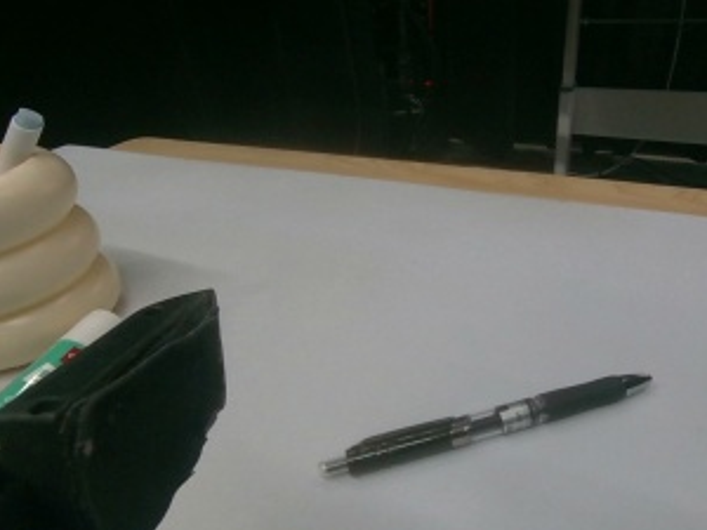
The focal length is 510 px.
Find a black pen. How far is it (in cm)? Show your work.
Position in the image: (427, 439)
Endpoints: (321, 468), (648, 377)
Size in the image = sqrt((648 - 321)**2 + (468 - 377)**2) = 339 px
Physical size ~ 14.7 cm
Depth = focal length * physical size / size in the image = 510 * 14.7 / 339 = 22.1 cm
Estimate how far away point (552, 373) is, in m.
0.25
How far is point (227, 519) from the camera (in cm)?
19.4
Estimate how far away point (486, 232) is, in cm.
36.8
